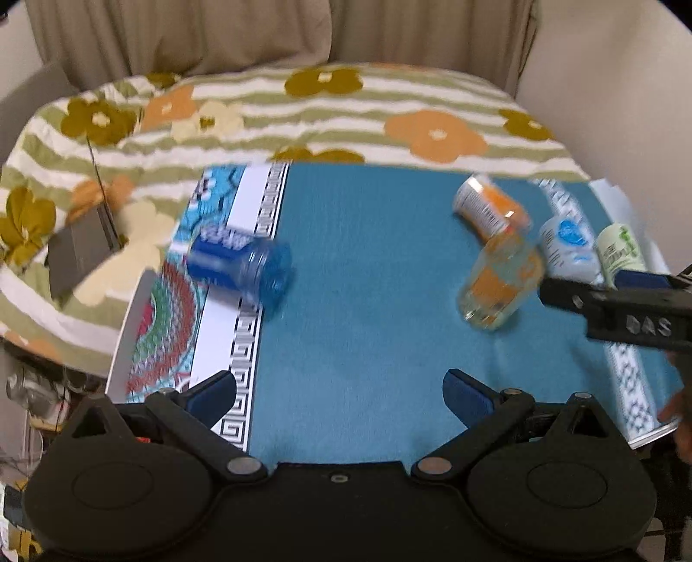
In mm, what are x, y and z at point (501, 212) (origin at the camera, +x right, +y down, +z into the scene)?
(175, -95, 311)

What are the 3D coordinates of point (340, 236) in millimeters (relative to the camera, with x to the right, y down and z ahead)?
(0, -71, 358)

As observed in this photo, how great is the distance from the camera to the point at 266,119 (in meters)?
0.837

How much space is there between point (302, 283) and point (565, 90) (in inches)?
51.33

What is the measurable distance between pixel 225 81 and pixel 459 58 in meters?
1.047

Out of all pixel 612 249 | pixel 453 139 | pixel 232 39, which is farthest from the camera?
pixel 232 39

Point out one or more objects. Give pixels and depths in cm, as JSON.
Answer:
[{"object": "blue cup", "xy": [240, 263], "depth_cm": 26.7}]

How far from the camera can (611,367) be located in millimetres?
272

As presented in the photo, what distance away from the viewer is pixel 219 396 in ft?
0.412

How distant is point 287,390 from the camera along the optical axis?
272mm

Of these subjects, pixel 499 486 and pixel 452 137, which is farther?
pixel 452 137

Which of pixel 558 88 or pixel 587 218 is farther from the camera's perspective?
pixel 558 88

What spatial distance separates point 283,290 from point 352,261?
0.261 feet

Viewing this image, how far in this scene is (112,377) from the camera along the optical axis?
9.11 inches

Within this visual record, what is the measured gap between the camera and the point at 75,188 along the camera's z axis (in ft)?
2.166

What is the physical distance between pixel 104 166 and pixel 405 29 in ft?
4.258

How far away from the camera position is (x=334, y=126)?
0.790 metres

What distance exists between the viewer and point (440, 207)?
0.384 metres
